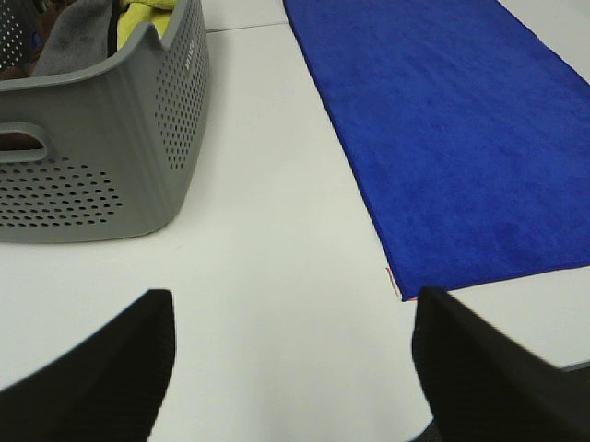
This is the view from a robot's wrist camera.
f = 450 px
Work out how far the spot at (352, 131) is from the camera's viewpoint. Roughly is fine. Use a full sentence.
The spot at (352, 131) has a depth from the camera of 541mm.

Compute the depth of the spot at (429, 421) in camera coordinates. Roughly is fine. Use a full sentence.
Relative to the camera, the spot at (429, 421) sits at a depth of 336mm.

What's the distance to the spot at (475, 418) from the camera position? Roughly is fine. Use a full sentence.
Seen from the camera, the spot at (475, 418) lies at a depth of 87mm.

how far between the spot at (347, 50) and the spot at (429, 421)
Roughly is fine. Use a full sentence.
The distance separating the spot at (347, 50) and the spot at (429, 421) is roughly 492mm.

What is the distance between the spot at (352, 131) and the spot at (443, 368), measured point to point? Roughly is fine. Use a full sentence.
The direct distance between the spot at (352, 131) and the spot at (443, 368) works out to 457mm.

depth from camera for the spot at (476, 205)
Roughly is fine. Use a full sentence.
The spot at (476, 205) sits 463mm from the camera.

Check if the spot at (347, 50) is closer to camera than the spot at (443, 368).
no

